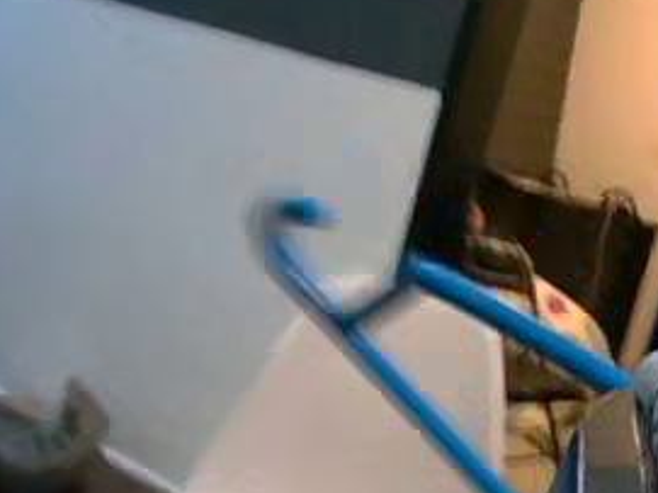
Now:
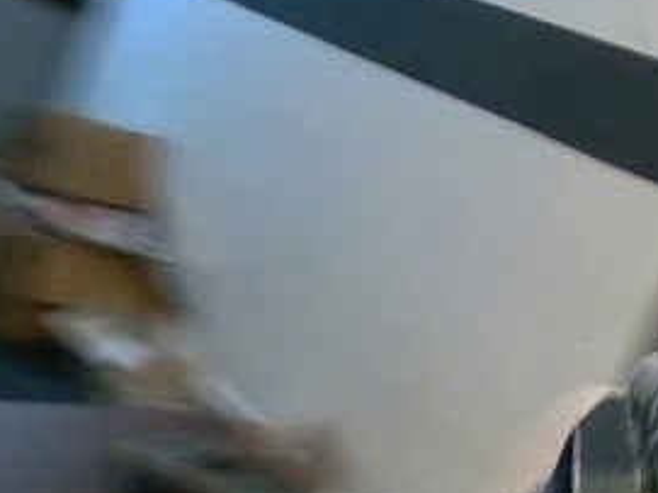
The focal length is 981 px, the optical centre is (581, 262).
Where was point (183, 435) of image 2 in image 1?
out of view
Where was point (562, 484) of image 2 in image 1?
on the gripper
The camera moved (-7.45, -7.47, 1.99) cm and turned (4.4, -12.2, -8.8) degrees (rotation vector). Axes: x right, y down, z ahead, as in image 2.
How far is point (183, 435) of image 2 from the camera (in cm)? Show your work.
Match in image 1: out of view, so can't triangulate
Depth by eye ≈ 76.3 cm
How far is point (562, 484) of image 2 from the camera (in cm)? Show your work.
Match in image 1: it moves with the camera, so can't triangulate
Depth by eye ≈ 8.9 cm
